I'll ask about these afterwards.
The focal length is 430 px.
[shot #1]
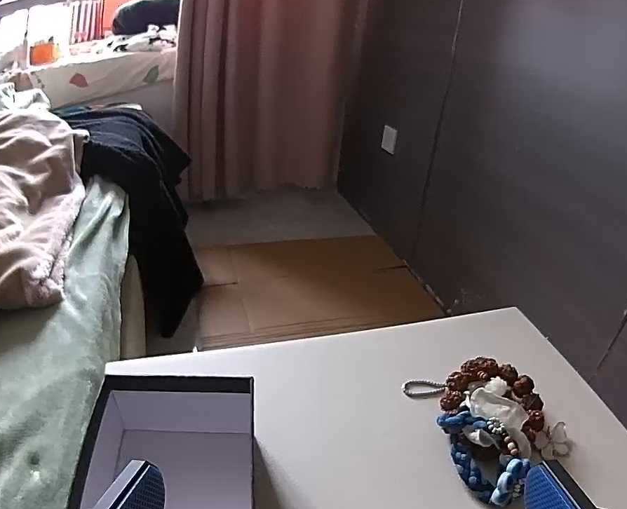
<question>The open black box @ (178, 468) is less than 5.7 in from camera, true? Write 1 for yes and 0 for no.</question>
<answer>0</answer>
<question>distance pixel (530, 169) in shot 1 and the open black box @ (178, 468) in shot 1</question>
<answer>approx 35.1 in</answer>
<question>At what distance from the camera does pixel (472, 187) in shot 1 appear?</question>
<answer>I'd say 41.7 in.</answer>
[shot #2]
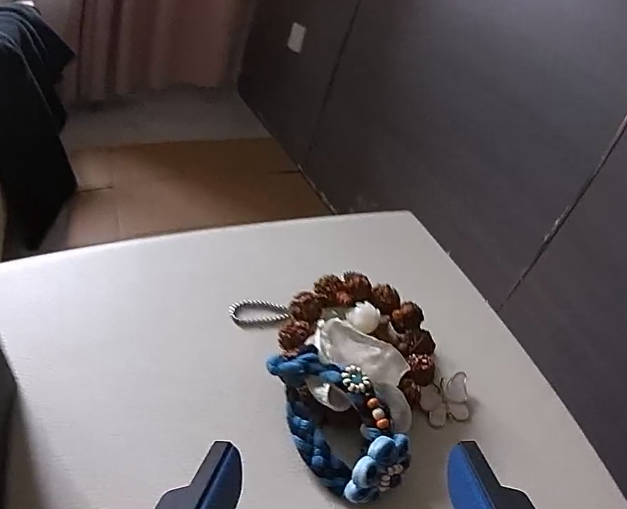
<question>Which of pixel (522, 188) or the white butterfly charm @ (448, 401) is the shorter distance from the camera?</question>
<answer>The white butterfly charm @ (448, 401) is in front.</answer>
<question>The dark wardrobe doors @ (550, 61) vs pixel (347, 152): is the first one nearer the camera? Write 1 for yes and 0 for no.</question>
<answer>1</answer>
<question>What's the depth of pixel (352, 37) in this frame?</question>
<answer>Close to 40.0 in.</answer>
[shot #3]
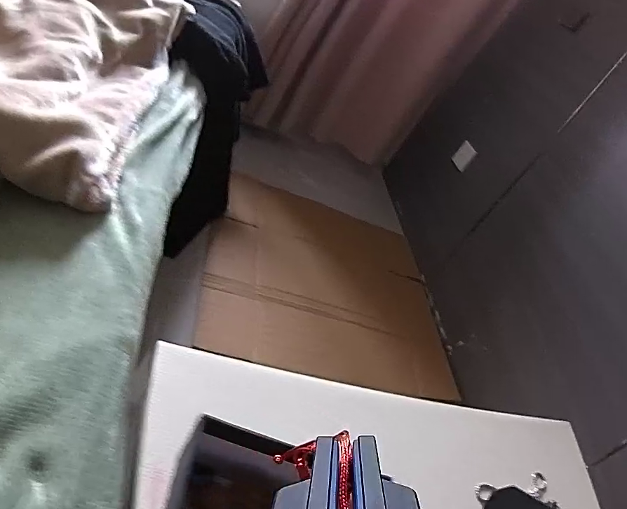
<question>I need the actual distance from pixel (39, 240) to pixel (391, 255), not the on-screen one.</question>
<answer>Approximately 47.5 in.</answer>
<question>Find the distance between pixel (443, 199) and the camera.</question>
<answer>I'd estimate 54.6 in.</answer>
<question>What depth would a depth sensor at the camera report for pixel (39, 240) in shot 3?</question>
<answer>Estimated at 10.8 in.</answer>
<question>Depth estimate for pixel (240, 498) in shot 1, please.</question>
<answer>Roughly 9.6 in.</answer>
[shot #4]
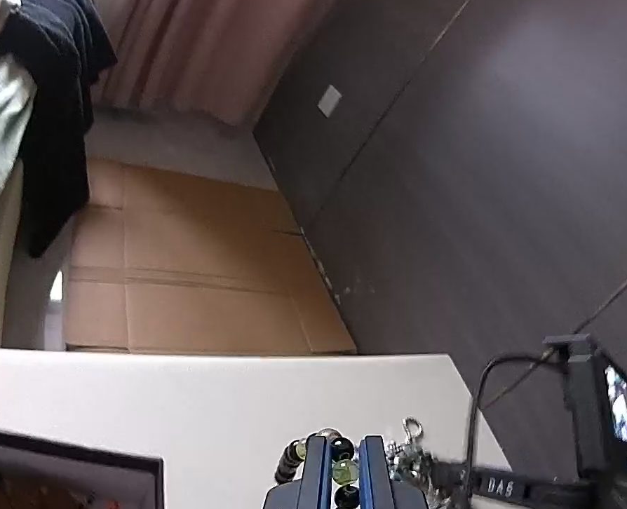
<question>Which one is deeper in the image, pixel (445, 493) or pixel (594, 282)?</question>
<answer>Pixel (594, 282) is further.</answer>
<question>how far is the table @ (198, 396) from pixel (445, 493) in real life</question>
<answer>Best guess: 7.5 in.</answer>
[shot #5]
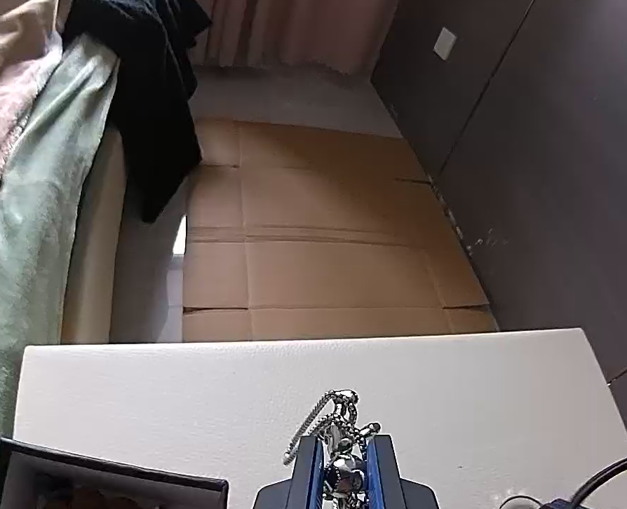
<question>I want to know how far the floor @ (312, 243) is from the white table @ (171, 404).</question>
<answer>29.9 in</answer>
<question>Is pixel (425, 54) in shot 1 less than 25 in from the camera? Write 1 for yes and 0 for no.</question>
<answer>0</answer>
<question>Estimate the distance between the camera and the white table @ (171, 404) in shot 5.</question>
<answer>The white table @ (171, 404) in shot 5 sits about 8.8 in away.</answer>
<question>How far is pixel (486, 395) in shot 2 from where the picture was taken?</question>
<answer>About 9.8 in.</answer>
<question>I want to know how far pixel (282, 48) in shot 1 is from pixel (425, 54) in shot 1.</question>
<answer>approx 22.8 in</answer>
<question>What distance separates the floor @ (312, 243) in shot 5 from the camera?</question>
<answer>About 38.2 in.</answer>
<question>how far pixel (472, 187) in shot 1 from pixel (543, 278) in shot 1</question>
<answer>I get 12.8 in.</answer>
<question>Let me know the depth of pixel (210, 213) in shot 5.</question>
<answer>That's 38.2 in.</answer>
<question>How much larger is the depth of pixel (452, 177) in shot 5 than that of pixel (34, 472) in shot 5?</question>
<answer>38.9 in more distance.</answer>
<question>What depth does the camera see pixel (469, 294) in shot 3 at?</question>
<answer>44.8 in from the camera.</answer>
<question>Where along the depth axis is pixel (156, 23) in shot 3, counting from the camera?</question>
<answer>20.7 in.</answer>
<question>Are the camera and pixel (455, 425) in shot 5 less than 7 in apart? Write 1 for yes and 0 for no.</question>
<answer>0</answer>
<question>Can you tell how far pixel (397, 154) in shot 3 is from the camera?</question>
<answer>It's about 69.1 in away.</answer>
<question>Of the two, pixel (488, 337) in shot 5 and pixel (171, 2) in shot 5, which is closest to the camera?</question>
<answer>It looks like pixel (488, 337) in shot 5 is nearer.</answer>
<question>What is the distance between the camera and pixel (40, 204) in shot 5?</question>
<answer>12.7 in or so.</answer>
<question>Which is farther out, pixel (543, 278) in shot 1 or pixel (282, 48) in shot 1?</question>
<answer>Pixel (282, 48) in shot 1 is more distant.</answer>
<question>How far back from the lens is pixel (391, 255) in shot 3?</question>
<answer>Roughly 54.8 in.</answer>
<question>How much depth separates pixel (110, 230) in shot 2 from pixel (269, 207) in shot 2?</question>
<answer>It's 7.7 in farther away.</answer>
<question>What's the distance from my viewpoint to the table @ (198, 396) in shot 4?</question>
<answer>That's 10.4 in.</answer>
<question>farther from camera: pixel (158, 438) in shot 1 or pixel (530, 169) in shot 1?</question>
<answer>The more distant is pixel (530, 169) in shot 1.</answer>
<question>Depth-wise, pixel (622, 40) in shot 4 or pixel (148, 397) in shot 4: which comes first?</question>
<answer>Pixel (148, 397) in shot 4 is closest.</answer>
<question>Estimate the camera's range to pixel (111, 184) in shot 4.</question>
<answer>I'd estimate 44.1 in.</answer>
